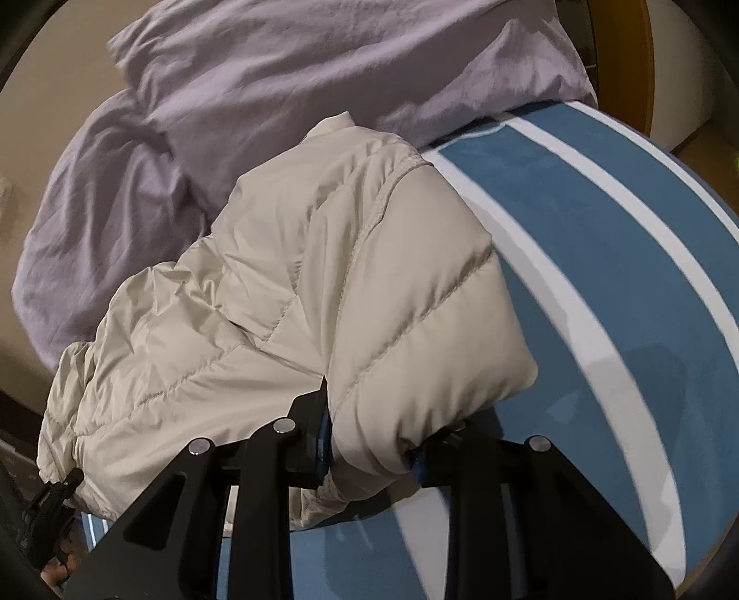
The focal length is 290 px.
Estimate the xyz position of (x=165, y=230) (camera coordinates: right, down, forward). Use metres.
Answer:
(-0.282, -0.095, 0.308)

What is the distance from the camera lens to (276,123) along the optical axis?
0.25 metres

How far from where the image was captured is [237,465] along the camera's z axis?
0.205 feet

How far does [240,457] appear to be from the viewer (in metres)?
0.07

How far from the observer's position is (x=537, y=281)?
7.50 inches

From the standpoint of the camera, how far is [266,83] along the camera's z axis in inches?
8.59

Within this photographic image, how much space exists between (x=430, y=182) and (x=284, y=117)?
0.24m

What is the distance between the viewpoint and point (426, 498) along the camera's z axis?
0.458 ft

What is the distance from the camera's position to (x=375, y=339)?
82 mm

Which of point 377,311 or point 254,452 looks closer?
point 254,452

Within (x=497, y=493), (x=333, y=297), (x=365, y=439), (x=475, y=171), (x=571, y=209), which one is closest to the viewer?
(x=497, y=493)

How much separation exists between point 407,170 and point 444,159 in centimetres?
23.0

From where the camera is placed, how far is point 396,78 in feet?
0.80

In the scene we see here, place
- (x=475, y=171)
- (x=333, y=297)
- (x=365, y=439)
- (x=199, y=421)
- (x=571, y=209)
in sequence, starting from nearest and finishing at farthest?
(x=365, y=439) → (x=333, y=297) → (x=199, y=421) → (x=571, y=209) → (x=475, y=171)

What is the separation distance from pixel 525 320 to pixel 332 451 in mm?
163

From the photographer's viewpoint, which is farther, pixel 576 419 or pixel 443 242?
pixel 576 419

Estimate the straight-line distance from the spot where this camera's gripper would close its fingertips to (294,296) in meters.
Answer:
0.06

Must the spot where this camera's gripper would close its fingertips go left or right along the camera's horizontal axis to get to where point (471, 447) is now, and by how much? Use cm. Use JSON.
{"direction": "right", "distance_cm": 2.6}

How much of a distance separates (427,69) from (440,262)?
305 millimetres

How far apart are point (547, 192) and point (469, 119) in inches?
6.26

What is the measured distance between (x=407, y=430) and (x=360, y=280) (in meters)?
0.05

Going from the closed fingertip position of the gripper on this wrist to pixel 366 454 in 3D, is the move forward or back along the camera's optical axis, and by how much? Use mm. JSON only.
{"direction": "back", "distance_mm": 53}

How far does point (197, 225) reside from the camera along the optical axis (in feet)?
1.10

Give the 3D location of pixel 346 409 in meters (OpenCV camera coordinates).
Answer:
(-0.007, 0.032, 0.078)

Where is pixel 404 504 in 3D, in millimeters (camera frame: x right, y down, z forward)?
(22, 128, 143)

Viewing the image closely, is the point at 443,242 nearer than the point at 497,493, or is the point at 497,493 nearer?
the point at 497,493

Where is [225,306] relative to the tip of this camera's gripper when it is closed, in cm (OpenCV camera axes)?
(-10.8, -3.2, 6.1)
